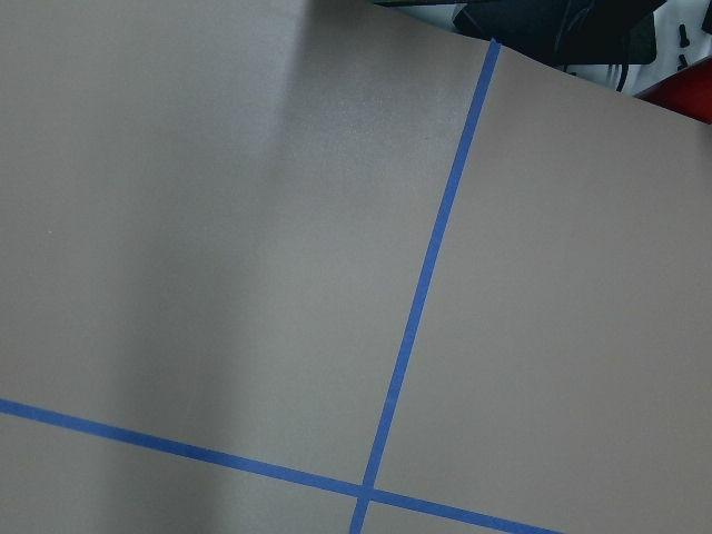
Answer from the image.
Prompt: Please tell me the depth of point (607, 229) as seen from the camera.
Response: 46.5 cm

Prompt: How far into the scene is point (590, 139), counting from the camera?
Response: 46.5 cm

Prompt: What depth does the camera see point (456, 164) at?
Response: 44.8 cm

